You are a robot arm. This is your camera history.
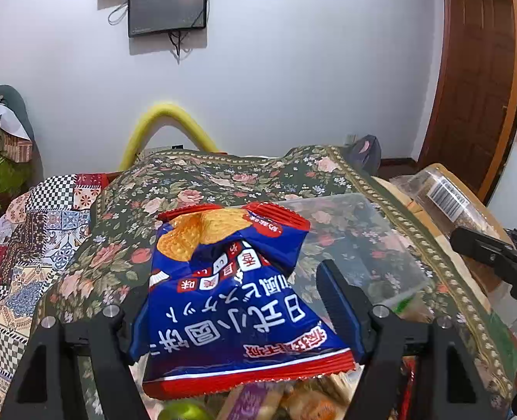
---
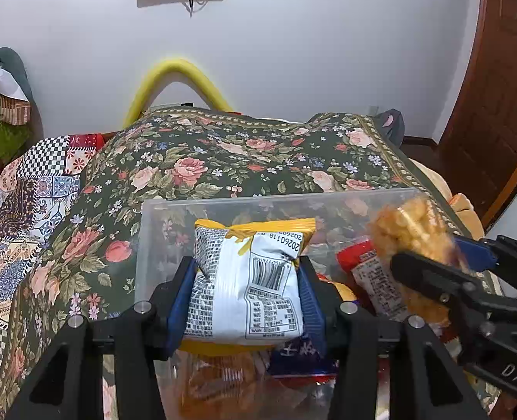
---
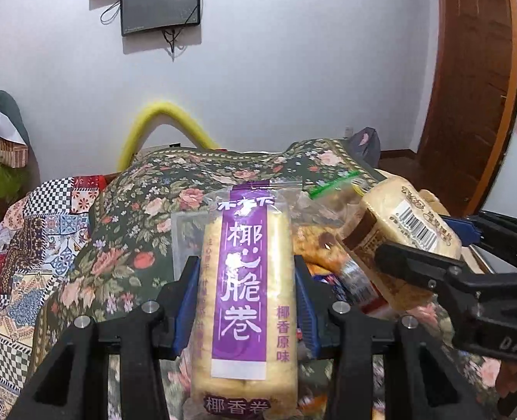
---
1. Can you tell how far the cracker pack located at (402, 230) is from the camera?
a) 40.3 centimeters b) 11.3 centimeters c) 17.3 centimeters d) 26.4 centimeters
b
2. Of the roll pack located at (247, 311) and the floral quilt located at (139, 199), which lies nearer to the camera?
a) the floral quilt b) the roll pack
b
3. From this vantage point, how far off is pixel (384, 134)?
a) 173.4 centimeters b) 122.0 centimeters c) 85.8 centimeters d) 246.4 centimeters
a
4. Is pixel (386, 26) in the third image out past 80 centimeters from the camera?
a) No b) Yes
b
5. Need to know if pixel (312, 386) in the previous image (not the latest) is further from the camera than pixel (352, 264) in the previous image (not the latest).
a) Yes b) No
b
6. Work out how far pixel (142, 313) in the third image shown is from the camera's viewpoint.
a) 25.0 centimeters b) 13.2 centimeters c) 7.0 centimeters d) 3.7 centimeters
c
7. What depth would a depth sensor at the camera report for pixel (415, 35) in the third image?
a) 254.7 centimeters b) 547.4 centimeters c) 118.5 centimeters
c
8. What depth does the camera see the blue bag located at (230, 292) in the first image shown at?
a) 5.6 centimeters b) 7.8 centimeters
b
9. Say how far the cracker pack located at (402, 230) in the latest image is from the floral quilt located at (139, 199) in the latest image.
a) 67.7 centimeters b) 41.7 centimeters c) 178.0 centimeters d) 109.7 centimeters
b
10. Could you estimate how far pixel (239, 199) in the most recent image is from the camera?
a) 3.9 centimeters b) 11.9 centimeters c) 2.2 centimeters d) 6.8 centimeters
b
